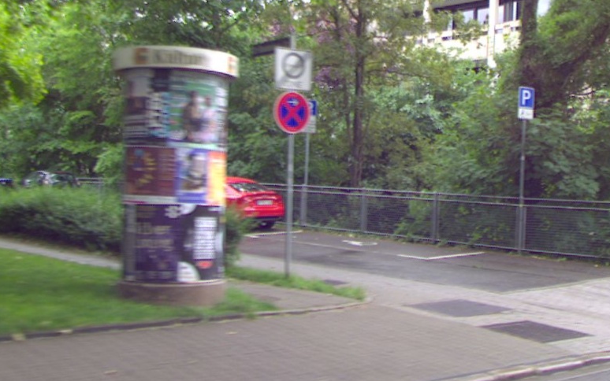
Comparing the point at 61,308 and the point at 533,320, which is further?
the point at 533,320

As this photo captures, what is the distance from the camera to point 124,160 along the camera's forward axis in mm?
9016

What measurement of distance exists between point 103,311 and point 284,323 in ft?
5.97

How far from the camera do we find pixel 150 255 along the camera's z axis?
8.85 metres

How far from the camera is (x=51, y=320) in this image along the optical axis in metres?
7.44

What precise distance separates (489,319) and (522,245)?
9909 mm

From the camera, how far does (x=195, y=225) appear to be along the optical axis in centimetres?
893

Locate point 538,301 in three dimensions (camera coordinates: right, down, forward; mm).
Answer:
(3210, 1463, 10568)

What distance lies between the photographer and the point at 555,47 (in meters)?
17.6

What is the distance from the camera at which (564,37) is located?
702 inches

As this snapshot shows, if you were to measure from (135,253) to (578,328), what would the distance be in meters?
5.07

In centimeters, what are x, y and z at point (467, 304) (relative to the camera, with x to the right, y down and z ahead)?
(212, 143, 1009)

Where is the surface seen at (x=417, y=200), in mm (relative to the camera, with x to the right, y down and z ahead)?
(2791, 238, 19300)

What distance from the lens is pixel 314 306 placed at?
9166 millimetres

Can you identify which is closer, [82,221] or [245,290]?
[245,290]

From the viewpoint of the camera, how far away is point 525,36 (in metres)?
18.2

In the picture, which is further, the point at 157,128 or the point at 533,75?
the point at 533,75

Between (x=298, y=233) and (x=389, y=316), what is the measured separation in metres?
11.4

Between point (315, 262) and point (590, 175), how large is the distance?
6.27m

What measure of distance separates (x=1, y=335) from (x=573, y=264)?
11.0 meters

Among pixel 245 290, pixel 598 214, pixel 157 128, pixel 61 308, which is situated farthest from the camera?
pixel 598 214

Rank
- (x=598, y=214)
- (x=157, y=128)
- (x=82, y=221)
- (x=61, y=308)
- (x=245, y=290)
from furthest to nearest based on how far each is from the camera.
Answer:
(x=598, y=214), (x=82, y=221), (x=245, y=290), (x=157, y=128), (x=61, y=308)

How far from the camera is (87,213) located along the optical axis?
50.6 ft
